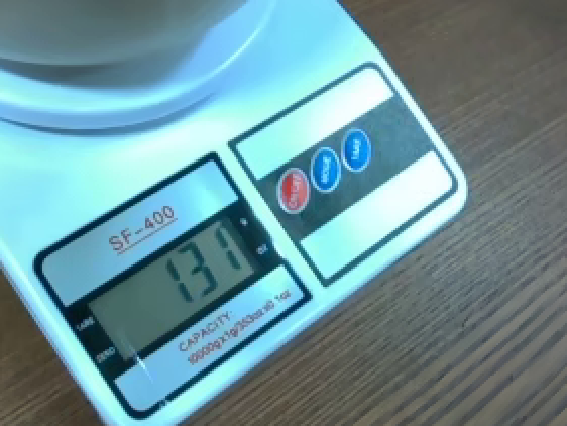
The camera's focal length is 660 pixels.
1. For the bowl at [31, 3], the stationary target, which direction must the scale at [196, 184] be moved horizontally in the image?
left
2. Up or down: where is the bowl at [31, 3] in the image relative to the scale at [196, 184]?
up
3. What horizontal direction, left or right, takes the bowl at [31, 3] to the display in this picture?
right
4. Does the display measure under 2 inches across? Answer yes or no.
Yes.
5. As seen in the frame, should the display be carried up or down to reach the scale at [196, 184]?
up
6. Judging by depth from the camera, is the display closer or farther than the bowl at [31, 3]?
farther
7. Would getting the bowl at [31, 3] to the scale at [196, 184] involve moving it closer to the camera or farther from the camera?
farther
